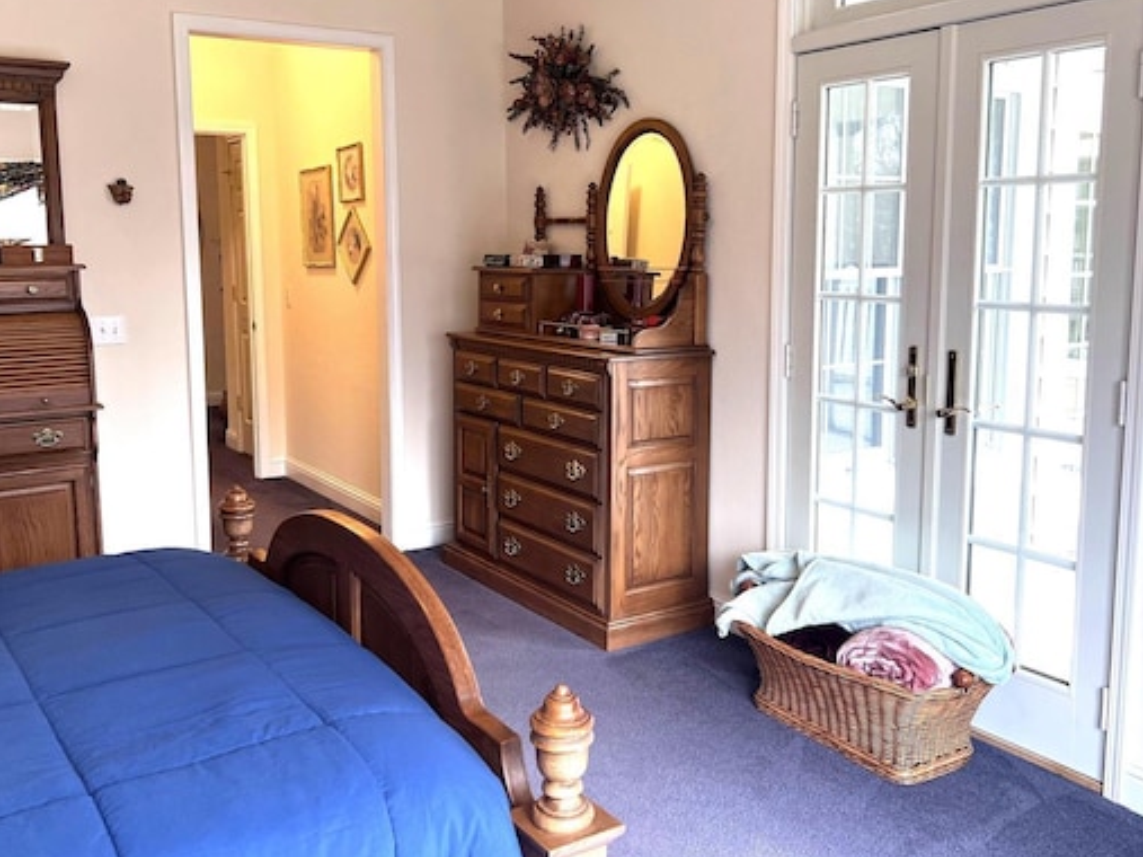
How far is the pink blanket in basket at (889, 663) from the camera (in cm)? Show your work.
Edge pixels: (840, 645), (952, 683)
Actual size ≈ 31.7 cm
Size in the image = √((952 - 840)² + (683 - 645)²) = 118 px
Focal length ≈ 1050 px
Distance from the camera = focal length · actual size / size in the image = 1050 · 31.7 / 118 = 282.1 cm
